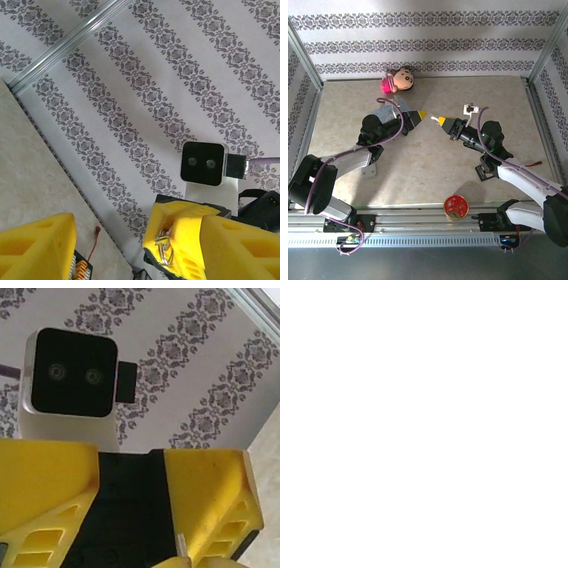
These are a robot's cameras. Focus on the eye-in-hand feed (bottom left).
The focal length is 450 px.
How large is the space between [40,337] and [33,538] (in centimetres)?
11.4

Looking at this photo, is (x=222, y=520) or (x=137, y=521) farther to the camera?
(x=137, y=521)

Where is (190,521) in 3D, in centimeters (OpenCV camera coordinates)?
(1.9, 3.4, 16.2)

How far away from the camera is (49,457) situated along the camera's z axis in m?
0.127

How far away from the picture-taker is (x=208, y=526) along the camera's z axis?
159mm

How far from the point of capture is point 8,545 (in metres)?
0.131

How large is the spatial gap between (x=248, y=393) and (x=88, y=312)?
1.101 feet

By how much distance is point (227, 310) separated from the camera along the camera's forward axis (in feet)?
2.747

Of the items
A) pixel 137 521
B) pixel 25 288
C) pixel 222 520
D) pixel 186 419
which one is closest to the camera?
pixel 222 520

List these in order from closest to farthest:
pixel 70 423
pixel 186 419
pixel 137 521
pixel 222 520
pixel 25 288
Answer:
pixel 222 520
pixel 137 521
pixel 70 423
pixel 25 288
pixel 186 419

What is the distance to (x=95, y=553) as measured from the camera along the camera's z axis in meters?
0.197

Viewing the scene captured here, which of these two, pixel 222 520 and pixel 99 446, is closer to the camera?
pixel 222 520

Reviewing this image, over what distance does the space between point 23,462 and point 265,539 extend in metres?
0.493

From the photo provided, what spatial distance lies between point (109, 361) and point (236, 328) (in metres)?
0.664

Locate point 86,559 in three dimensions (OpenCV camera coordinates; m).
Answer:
(-0.022, 0.055, 0.195)

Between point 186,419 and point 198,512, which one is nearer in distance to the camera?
point 198,512

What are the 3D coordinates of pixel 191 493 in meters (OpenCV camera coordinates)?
(0.019, 0.024, 0.163)

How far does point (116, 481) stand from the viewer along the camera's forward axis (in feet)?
0.681

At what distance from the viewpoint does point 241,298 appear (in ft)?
2.736

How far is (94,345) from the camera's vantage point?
8.92 inches

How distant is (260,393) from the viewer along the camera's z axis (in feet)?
2.820

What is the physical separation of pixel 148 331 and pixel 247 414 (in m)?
0.249

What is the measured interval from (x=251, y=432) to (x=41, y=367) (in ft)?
2.268
